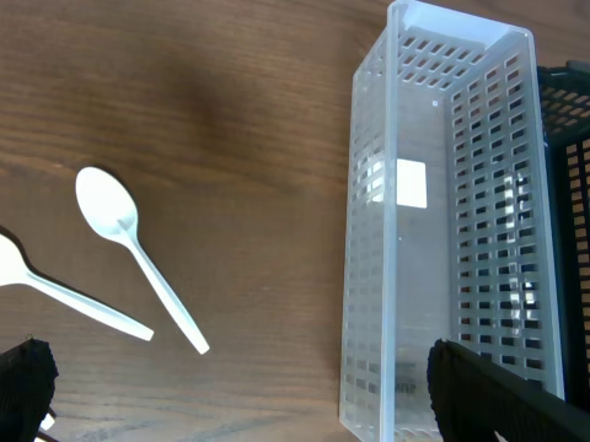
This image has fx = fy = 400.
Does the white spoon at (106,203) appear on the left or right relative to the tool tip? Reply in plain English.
The side of the gripper that the white spoon at (106,203) is on is the left.

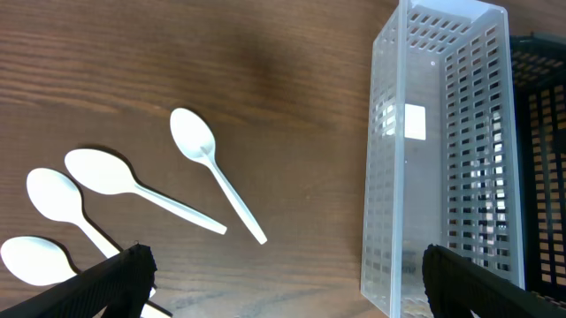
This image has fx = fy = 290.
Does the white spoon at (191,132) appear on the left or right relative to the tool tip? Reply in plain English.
The side of the gripper that the white spoon at (191,132) is on is the left.

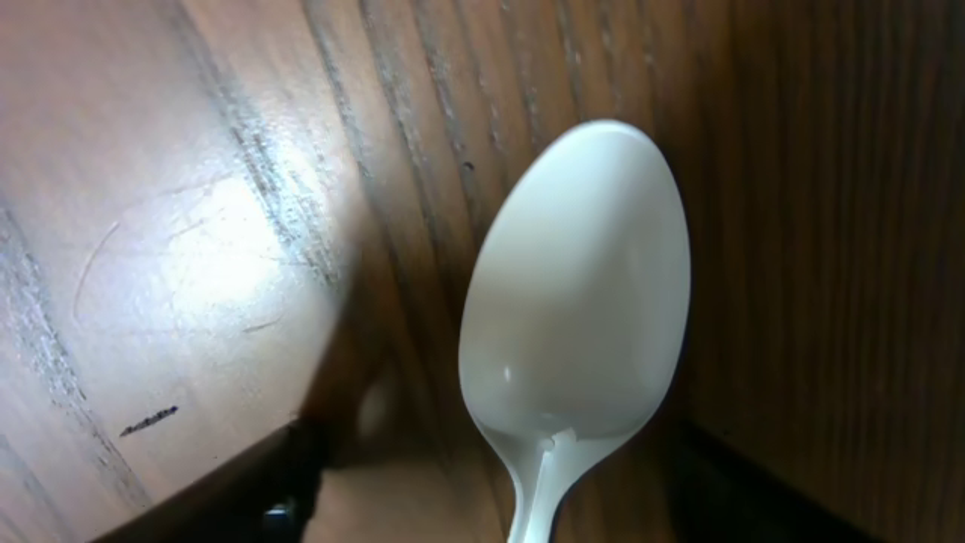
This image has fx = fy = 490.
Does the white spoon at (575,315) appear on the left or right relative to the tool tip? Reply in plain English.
The side of the gripper that the white spoon at (575,315) is on is the right.

